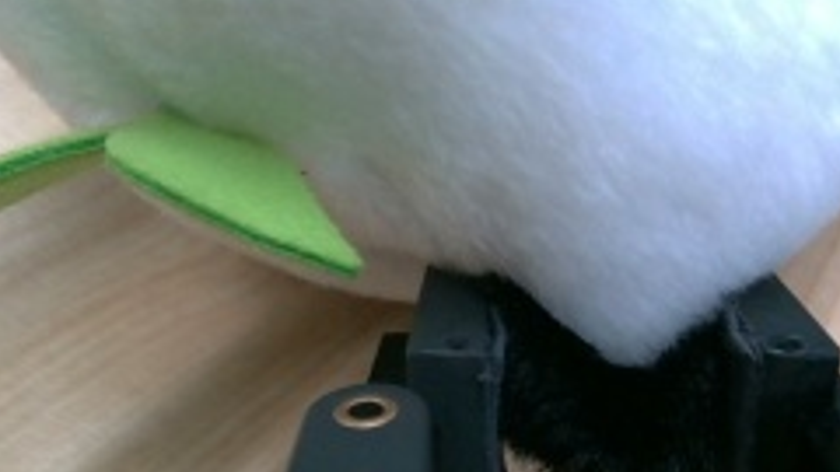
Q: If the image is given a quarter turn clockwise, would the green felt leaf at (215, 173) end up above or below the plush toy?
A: above
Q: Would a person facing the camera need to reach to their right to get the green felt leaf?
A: yes
